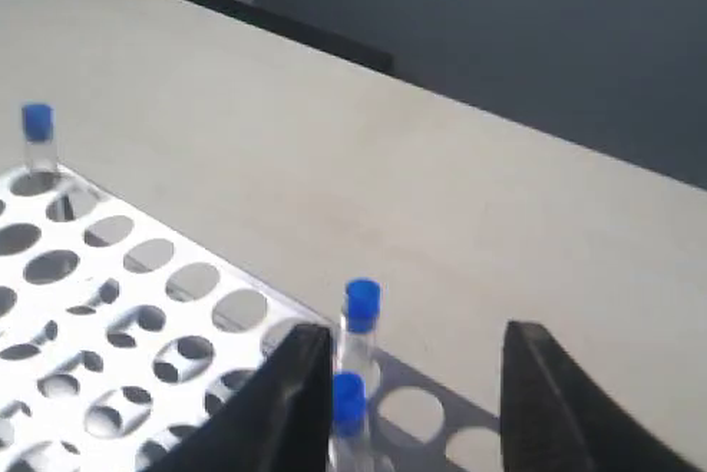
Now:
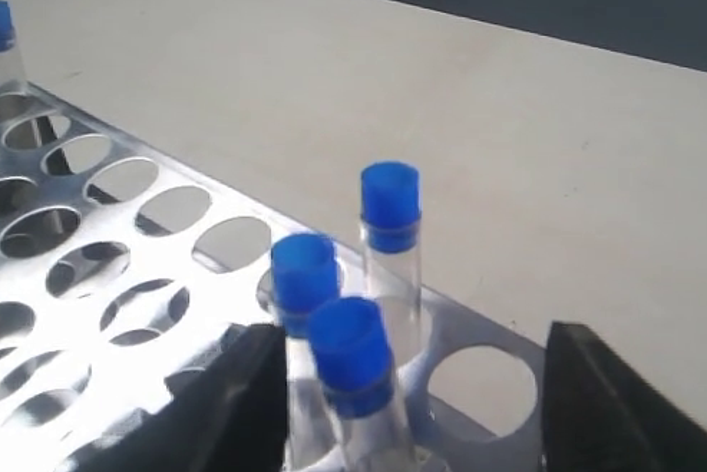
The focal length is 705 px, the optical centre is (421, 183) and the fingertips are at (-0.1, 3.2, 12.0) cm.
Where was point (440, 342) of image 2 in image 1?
[385, 382]
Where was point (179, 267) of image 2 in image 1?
[204, 327]
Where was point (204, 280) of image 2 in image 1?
[224, 337]
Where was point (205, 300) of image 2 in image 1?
[227, 352]
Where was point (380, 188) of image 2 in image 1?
[356, 297]
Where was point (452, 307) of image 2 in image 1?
[391, 360]
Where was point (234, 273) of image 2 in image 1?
[245, 332]
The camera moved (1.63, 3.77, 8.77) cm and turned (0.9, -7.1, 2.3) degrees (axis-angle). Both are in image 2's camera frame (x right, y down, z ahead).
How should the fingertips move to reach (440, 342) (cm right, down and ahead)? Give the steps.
In image 1: (385, 382)
Lens distortion: small
Corrected for the turn = (385, 382) rotated by (-0.9, 7.1, -2.3) degrees = (481, 394)
Disparity in y = 394 − 342 = 52 px
Pixels from centre = 394 − 183 = 211 px
Depth = (focal length × move down − pixels from centre × move ahead) ÷ disparity = (705 × 3.77 − 211 × 8.77) ÷ 52 = (2657.85 − 1850.47) ÷ 52 = 807.38 ÷ 52 = 15.5 cm
Right of the camera = (x − centre x) × depth ÷ focal length = (440 − 421) × 15.5 ÷ 705 = 0.4 cm
Down from the camera = (y − centre y) × depth ÷ focal length = (342 − 183) × 15.5 ÷ 705 = 3.5 cm
From the fingertips = (right, down, depth) − fingertips = (0.4, 3.5, 15.5) − (-0.1, 3.2, 12.0) = (0.5, 0.3, 3.5) cm
Between the fingers? no
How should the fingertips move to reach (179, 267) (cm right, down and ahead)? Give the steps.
In image 1: (204, 327)
Lens distortion: small
Corrected for the turn = (204, 327) rotated by (-0.9, 7.1, -2.3) degrees = (302, 341)
Disparity in x = 302 − 179 = 123 px
Pixels from centre = 302 − 421 = -119 px
Depth = (focal length × move right − pixels from centre × move ahead) ÷ disparity = (705 × 1.63 − (-119) × 8.77) ÷ 123 = (1149.15 − (-1043.63)) ÷ 123 = 2192.78 ÷ 123 = 17.8 cm
Right of the camera = (x − centre x) × depth ÷ focal length = (179 − 421) × 17.8 ÷ 705 = -6.1 cm
Down from the camera = (y − centre y) × depth ÷ focal length = (267 − 183) × 17.8 ÷ 705 = 2.1 cm
From the fingertips = (right, down, depth) − fingertips = (-6.1, 2.1, 17.8) − (-0.1, 3.2, 12.0) = (-6.0, -1.1, 5.8) cm
Between the fingers? no
